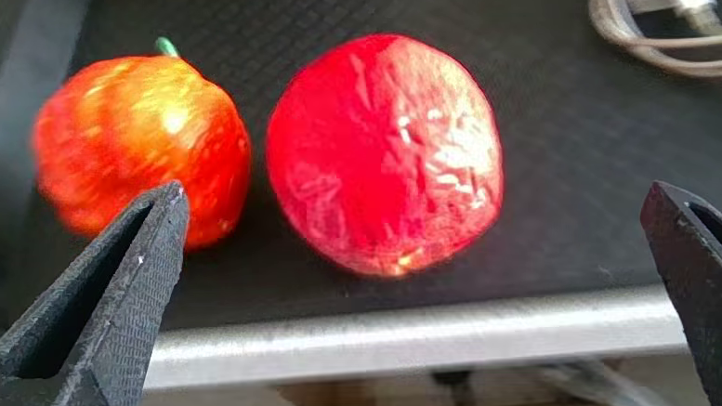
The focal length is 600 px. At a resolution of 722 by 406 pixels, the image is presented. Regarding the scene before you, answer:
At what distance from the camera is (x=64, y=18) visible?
1.154 feet

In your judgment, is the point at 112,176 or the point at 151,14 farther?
the point at 151,14

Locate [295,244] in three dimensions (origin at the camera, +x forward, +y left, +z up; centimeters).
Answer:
(25.1, 2.7, -1.7)

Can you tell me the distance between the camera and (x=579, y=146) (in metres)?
0.244

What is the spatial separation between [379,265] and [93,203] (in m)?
0.108

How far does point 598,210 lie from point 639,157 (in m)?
0.030

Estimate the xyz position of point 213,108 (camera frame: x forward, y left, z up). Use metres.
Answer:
(0.220, 0.054, 0.035)

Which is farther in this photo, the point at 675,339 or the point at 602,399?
the point at 602,399

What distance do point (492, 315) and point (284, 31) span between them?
18.4 centimetres

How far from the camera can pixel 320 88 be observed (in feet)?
0.635

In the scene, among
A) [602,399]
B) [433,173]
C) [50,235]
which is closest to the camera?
[433,173]

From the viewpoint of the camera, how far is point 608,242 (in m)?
0.220

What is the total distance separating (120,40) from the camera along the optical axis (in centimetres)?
34.0

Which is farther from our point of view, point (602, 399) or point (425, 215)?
point (602, 399)

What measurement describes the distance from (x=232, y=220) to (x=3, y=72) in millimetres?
174

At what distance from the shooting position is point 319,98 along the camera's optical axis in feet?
0.629

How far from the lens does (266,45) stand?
31.2cm

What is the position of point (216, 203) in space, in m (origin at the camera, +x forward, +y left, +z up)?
(0.226, 0.054, 0.000)

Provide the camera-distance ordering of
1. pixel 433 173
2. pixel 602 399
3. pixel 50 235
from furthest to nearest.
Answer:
pixel 602 399, pixel 50 235, pixel 433 173

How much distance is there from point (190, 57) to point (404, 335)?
0.630 feet

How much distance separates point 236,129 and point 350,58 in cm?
6.2

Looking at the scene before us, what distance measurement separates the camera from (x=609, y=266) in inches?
8.50

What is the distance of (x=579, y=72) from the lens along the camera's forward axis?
0.262 m
